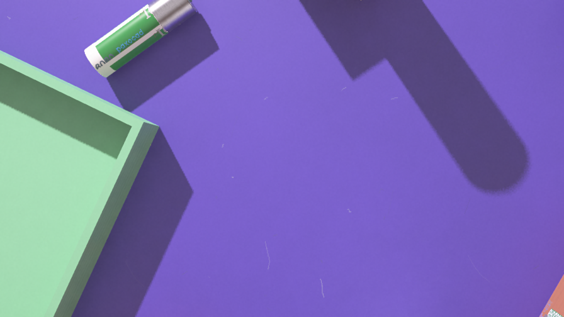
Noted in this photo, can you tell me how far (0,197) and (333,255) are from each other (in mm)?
214

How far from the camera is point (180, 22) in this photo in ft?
1.466

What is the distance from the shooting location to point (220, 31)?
1.492ft

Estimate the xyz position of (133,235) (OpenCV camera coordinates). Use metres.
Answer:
(-0.092, 0.048, 0.457)

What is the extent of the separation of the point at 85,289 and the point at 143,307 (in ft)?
0.128

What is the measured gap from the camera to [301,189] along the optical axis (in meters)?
0.443

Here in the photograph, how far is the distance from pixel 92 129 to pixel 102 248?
7.4cm

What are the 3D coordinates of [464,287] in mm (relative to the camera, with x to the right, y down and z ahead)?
(106, 74, 426)

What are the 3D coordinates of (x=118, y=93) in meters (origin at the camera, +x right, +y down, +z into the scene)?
(-0.103, -0.041, 0.463)

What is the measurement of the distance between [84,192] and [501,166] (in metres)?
0.253

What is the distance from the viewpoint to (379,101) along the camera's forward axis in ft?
1.438

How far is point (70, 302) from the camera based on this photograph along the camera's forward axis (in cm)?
44.7

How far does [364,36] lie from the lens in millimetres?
441

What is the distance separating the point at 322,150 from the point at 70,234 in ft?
0.543

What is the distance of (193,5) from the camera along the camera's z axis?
0.453 m

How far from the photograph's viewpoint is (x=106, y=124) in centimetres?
46.0

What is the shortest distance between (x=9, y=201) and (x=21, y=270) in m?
0.044

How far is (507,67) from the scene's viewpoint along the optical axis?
1.405 feet

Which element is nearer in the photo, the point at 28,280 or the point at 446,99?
the point at 446,99
